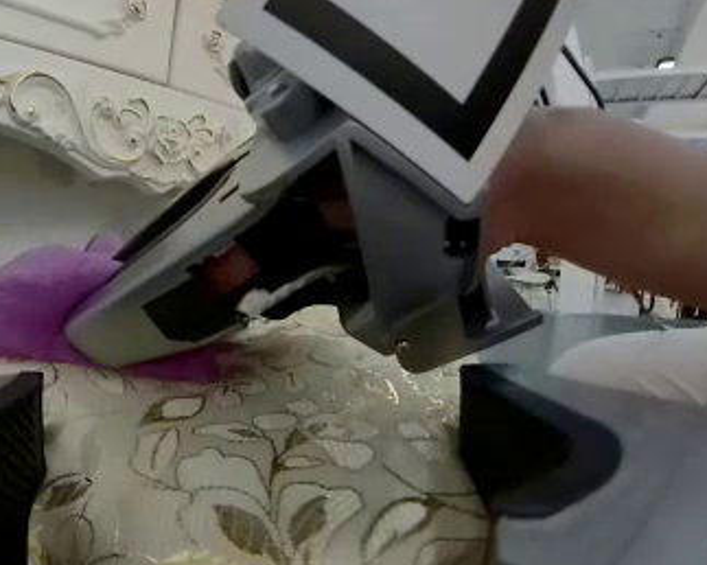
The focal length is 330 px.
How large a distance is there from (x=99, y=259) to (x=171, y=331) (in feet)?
0.170

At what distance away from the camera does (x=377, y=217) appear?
3.38 inches

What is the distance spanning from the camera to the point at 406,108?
0.069 meters

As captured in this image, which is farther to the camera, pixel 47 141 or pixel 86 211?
pixel 86 211

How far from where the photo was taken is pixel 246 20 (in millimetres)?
54

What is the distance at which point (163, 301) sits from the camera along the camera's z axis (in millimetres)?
98

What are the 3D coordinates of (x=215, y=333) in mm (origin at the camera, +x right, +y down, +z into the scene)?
(-46, 19, 108)

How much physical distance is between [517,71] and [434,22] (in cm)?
2.4

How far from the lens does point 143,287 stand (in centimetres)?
9.4

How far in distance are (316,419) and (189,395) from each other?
4.6 cm

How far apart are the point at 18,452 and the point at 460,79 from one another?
13.3 centimetres

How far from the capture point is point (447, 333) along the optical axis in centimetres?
13.9

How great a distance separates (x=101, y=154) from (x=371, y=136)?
213 millimetres

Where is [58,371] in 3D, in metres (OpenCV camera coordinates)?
(-0.122, 0.045, 0.107)

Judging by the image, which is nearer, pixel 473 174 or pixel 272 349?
pixel 473 174

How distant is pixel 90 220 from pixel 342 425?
632mm

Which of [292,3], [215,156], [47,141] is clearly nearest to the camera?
[292,3]

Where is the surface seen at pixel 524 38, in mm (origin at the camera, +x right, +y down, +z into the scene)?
(46, -56, 68)

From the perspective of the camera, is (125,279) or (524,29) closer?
(524,29)

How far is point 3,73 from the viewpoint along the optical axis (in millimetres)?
101

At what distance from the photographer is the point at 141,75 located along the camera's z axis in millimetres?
192

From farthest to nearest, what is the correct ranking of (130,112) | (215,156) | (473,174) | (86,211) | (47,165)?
(86,211), (47,165), (215,156), (130,112), (473,174)

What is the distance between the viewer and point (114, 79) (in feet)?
0.564
